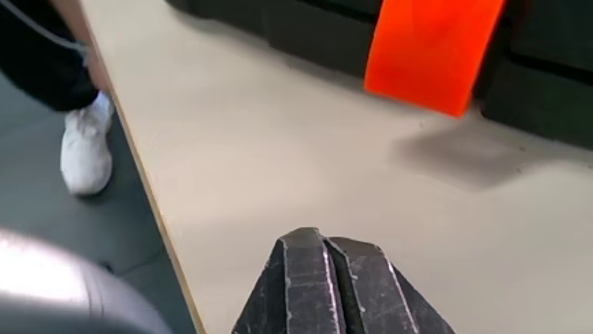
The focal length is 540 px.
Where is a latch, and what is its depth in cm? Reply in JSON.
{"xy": [438, 25], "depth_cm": 14.2}
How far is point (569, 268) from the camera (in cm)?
15.8
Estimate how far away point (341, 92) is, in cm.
19.6
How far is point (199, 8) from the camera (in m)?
0.212
